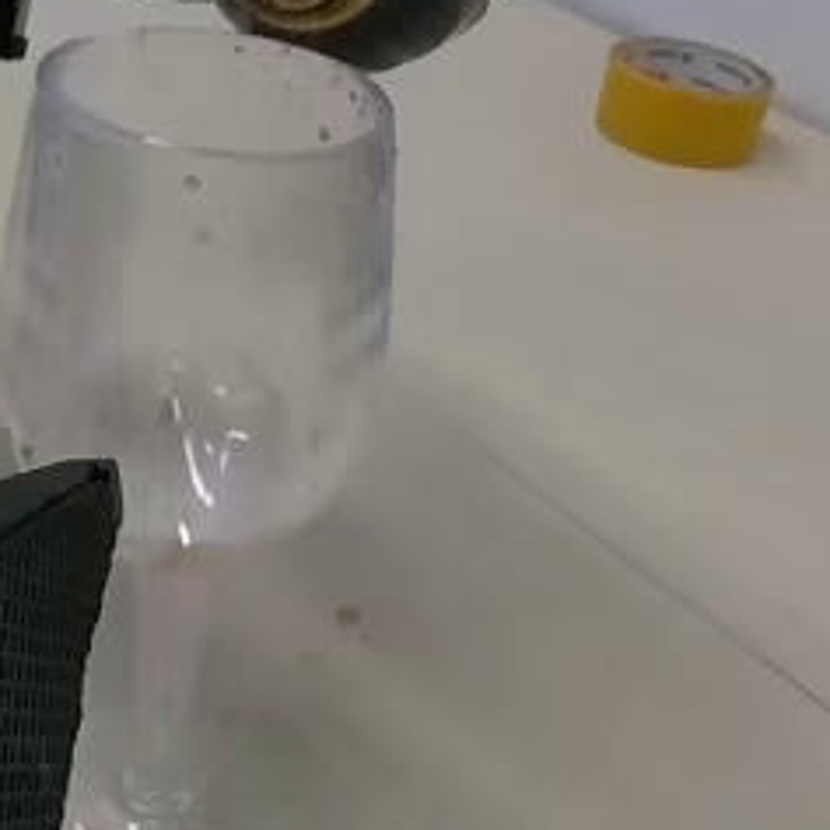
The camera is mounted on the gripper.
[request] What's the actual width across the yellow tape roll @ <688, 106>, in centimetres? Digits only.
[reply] 8.1
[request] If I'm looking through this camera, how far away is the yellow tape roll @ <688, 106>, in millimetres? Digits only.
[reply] 687
